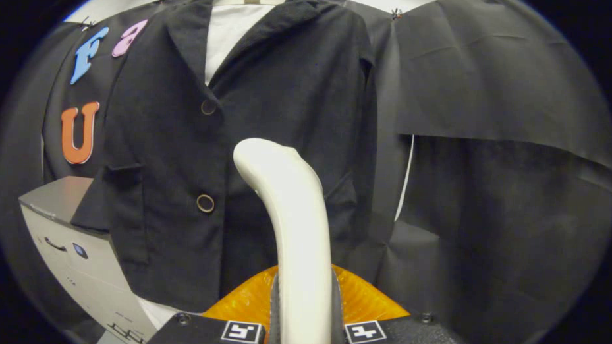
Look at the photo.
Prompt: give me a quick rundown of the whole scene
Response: A dark blazer with a white garment showing at the collar hangs in front of black sheeting. Colorful letters are on the left above a white and grey box, and a curved off-white piece rises from the bottom centre between two black-and-white markers.

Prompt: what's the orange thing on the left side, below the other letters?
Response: A letter U

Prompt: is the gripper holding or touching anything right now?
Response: I can't tell for sure whether the curved off-white piece in front of the gripper is being held or is part of it.

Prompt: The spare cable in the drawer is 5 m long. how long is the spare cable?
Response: 5 m

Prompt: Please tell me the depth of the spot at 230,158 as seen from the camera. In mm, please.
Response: Around 227 mm.

